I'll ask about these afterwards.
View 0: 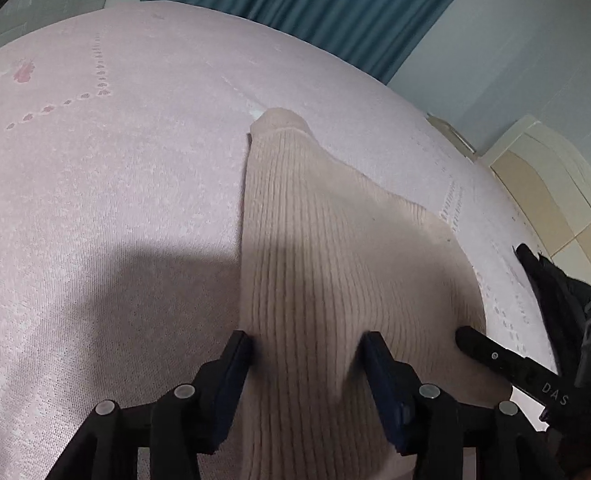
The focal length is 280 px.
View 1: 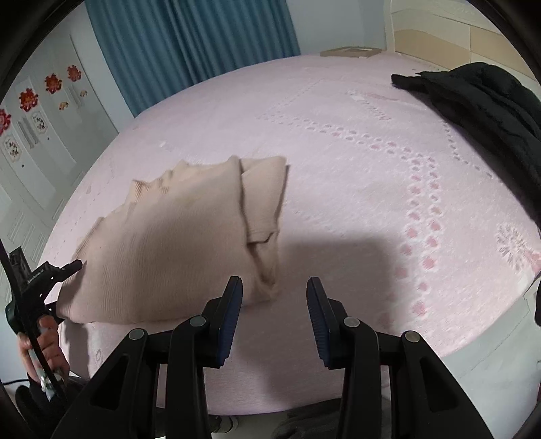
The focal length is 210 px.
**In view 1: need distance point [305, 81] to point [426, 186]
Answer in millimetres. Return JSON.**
{"value_mm": 610}

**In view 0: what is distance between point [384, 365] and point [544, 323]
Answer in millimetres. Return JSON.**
{"value_mm": 707}

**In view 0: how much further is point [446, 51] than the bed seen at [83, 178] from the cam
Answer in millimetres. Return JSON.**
{"value_mm": 1391}

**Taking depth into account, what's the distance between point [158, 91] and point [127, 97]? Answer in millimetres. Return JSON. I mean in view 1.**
{"value_mm": 391}

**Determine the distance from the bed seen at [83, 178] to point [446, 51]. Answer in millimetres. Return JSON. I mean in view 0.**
{"value_mm": 2363}

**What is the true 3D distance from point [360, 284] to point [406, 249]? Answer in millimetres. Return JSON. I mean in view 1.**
{"value_mm": 62}

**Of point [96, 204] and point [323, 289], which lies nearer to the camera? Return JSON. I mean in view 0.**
{"value": "point [323, 289]"}

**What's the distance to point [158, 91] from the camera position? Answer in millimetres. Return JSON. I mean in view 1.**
{"value_mm": 1582}

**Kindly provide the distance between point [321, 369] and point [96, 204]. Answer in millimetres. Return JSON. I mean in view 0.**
{"value_mm": 172}

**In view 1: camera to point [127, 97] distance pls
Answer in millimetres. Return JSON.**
{"value_mm": 1498}

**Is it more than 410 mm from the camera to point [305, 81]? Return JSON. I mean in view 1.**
{"value": true}

